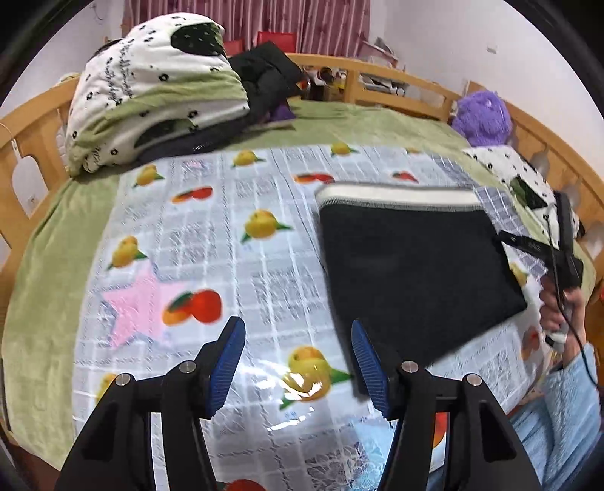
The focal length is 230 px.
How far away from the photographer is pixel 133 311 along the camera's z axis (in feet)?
0.834

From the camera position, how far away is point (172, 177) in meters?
0.455

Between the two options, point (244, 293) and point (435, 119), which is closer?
point (244, 293)

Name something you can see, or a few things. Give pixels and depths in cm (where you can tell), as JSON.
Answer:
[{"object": "green bedspread", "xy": [45, 264]}, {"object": "pink star", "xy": [139, 302], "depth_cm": 26.4}, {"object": "blue sleeve", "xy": [558, 415]}, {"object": "black pants", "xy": [411, 260], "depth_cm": 28.8}, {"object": "black jacket", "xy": [264, 76], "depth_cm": 56.2}, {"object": "folded white-and-green quilt", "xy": [150, 94], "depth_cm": 37.1}]

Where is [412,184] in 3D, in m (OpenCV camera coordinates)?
(0.278, -0.189, 0.495)

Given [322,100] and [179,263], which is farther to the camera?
[322,100]

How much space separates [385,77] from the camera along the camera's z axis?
80.5 cm

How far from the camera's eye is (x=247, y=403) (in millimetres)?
204

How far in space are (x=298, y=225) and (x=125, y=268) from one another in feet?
0.961

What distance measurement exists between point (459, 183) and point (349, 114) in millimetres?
534

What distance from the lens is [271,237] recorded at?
353 millimetres

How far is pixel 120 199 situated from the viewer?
40.2 centimetres

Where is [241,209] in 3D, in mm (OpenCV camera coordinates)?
(-98, -91, 387)

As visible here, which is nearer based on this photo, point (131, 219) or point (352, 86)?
point (131, 219)

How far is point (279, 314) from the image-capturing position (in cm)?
27.5

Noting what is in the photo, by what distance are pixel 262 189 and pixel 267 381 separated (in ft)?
1.090

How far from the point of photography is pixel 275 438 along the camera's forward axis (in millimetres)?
180

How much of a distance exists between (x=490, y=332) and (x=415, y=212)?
9.10 inches
